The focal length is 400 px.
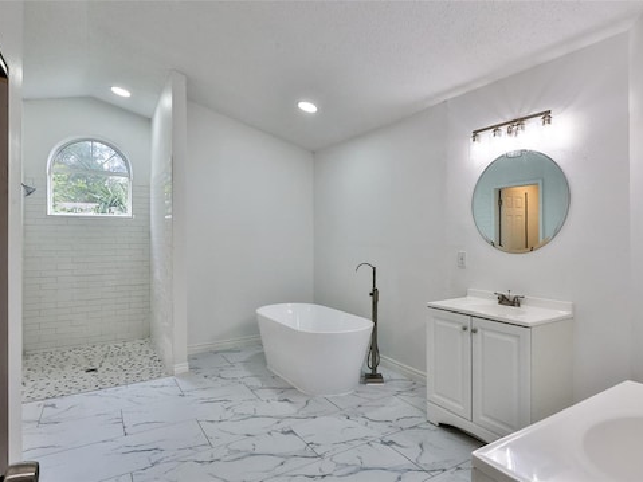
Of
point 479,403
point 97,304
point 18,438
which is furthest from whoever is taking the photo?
point 97,304

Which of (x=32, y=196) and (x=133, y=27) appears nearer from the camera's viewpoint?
(x=133, y=27)

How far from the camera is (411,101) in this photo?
335cm

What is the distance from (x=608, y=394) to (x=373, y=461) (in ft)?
4.32

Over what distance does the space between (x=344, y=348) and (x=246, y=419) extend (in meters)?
0.89

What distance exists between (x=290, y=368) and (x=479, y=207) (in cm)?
207

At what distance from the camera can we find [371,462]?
90.2 inches

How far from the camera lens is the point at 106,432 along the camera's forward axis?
109 inches

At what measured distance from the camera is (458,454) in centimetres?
233

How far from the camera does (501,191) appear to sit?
9.12 ft

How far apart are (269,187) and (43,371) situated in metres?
2.95

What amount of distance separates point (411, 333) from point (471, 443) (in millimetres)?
1259

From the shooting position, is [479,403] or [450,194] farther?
[450,194]

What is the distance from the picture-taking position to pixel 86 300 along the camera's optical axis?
193 inches

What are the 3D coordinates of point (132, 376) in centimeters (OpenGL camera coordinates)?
(-176, -127, -386)

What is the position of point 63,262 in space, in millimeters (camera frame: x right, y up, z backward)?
(-2948, -246, -4791)

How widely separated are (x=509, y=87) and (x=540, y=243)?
1120 mm

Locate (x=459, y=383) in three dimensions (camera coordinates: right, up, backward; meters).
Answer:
(0.90, -0.92, -2.51)

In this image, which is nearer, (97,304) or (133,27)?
(133,27)

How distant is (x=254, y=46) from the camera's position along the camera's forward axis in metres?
3.07

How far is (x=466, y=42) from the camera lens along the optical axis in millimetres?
2448

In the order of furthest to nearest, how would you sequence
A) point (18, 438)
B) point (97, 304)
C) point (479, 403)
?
point (97, 304) → point (479, 403) → point (18, 438)

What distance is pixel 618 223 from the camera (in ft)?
7.04
